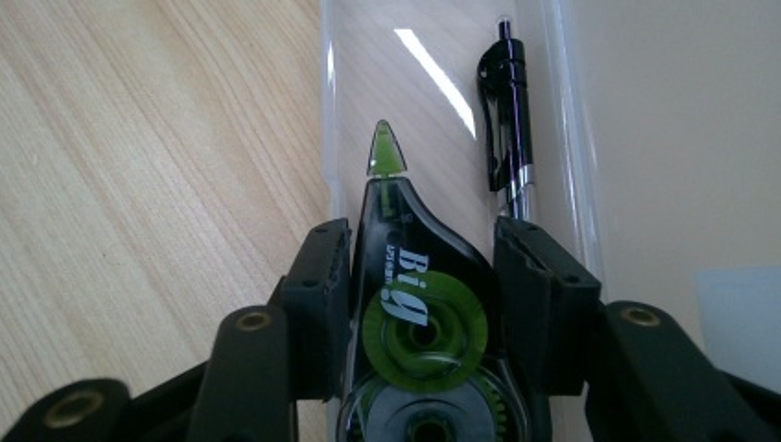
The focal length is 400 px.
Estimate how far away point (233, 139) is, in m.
0.14
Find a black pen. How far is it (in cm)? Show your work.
Location: (511, 129)
Edges: (486, 121), (530, 117)
Size in pixels = √((530 − 486)² + (121 − 117)²) = 44 px
True size ≈ 1.4 cm
Depth = focal length × true size ÷ size in pixels = 400 × 1.4 ÷ 44 = 12.7 cm
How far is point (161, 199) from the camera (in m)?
0.13
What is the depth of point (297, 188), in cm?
13.3
